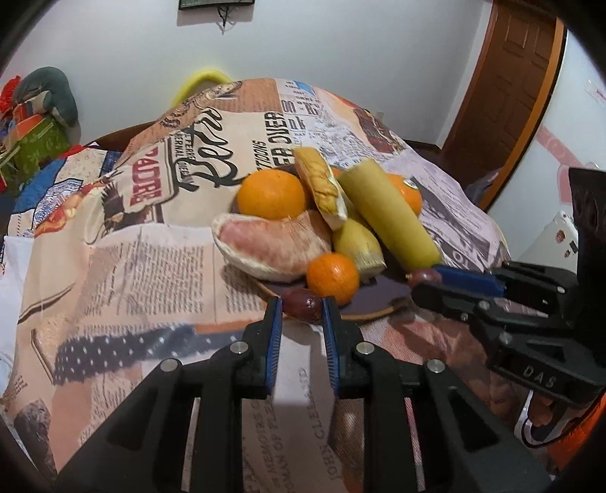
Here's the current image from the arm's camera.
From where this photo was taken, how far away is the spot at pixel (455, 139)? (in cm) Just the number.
172.3
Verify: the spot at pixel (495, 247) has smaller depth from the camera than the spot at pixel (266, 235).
No.
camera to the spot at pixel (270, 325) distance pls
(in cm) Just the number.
9.3
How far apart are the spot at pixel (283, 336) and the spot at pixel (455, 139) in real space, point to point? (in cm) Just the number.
240.1
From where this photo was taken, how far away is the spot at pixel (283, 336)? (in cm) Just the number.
14.9
